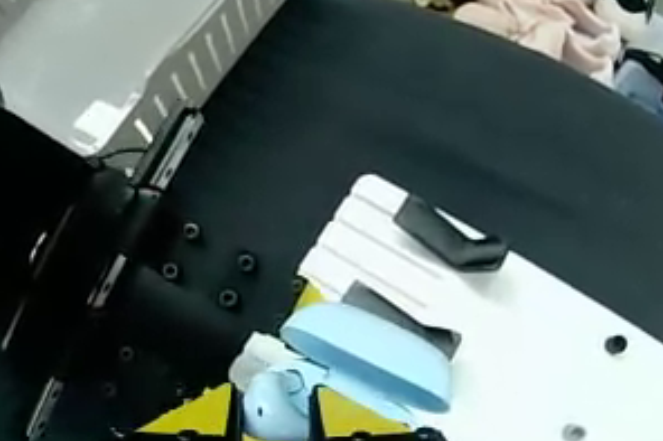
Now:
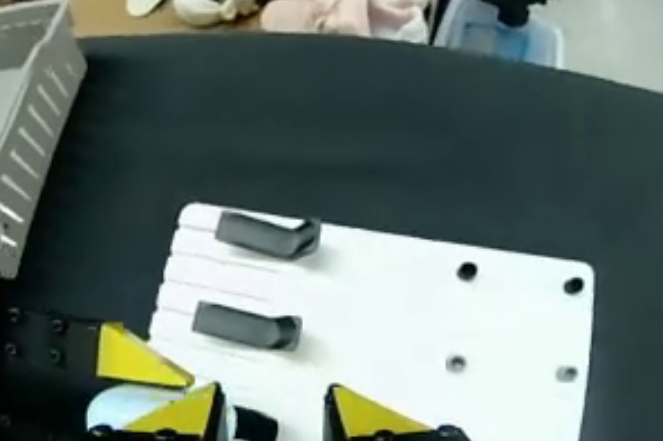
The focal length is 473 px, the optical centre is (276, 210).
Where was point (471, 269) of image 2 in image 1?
[620, 344]
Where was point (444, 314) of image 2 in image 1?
[582, 380]
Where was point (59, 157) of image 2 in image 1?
[233, 79]
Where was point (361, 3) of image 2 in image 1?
[559, 36]
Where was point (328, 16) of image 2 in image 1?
[522, 37]
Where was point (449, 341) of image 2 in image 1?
[575, 409]
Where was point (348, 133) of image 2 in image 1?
[544, 161]
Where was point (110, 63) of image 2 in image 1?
[314, 2]
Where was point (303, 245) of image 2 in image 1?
[481, 261]
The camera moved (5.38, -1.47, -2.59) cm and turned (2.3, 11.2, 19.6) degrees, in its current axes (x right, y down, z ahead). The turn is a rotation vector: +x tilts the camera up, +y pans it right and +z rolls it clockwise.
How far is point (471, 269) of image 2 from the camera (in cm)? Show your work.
Match in image 1: (620, 344)
Lens distortion: too large to triangulate
Depth ≈ 28.4 cm
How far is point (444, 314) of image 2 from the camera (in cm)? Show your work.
Match in image 1: (582, 380)
Lens distortion: too large to triangulate
Depth ≈ 28.5 cm
